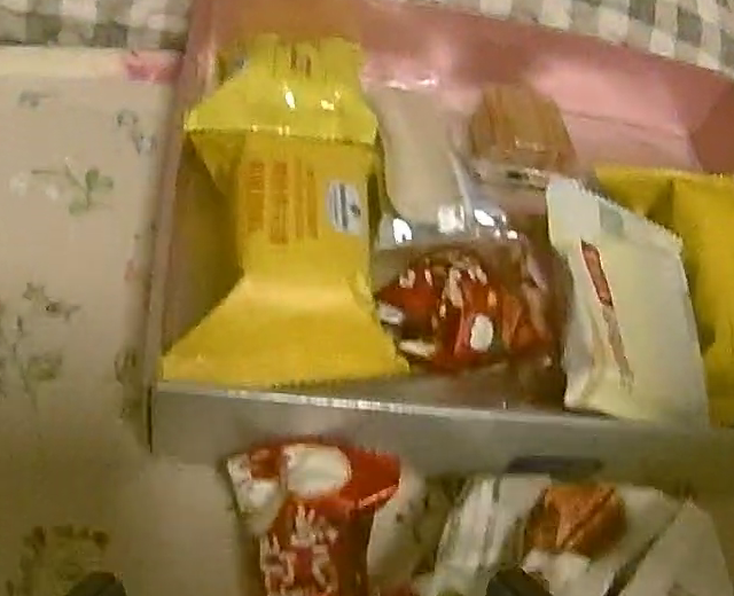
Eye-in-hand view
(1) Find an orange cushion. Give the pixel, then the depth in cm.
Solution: No orange cushion in this image.
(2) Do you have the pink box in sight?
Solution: Yes.
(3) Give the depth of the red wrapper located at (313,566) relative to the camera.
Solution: 21.9 centimeters.
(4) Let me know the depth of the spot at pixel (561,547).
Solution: 21.7 centimeters.
